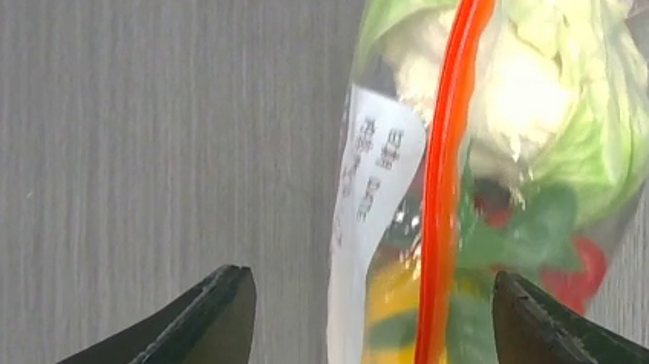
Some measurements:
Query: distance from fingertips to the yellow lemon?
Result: 51 mm
